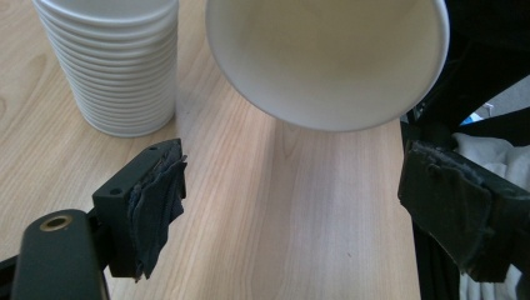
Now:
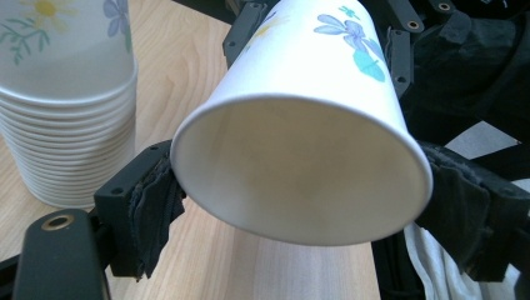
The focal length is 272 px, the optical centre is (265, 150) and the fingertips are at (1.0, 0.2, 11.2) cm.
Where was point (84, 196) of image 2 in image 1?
[134, 125]
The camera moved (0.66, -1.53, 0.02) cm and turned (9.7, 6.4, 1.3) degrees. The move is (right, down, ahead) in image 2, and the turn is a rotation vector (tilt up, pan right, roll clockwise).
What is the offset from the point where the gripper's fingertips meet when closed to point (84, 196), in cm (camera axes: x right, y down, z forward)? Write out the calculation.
In image 1: (134, 125)
Lens distortion: small
Corrected for the turn = (134, 125) rotated by (-9.7, -6.4, -1.3) degrees = (94, 175)
Shift in y = 175 − 196 = -21 px
Pixels from centre = 175 − 150 = 25 px
Depth = (focal length × move down − pixels from centre × move ahead) / shift = (272 × (-1.53) − 25 × 0.02) / (-21) = (-416.16 − 0.5) / (-21) = -416.66 / (-21) = 19.8 cm
Right of the camera = (x − centre x) × depth / focal length = (84 − 265) × 19.8 / 272 = -13.2 cm
Down from the camera = (y − centre y) × depth / focal length = (196 − 150) × 19.8 / 272 = 3.3 cm
Offset = (right, down, depth) − fingertips = (-13.2, 3.3, 19.8) − (1.0, 0.2, 11.2) = (-14.2, 3.1, 8.6) cm
Between the fingers? no
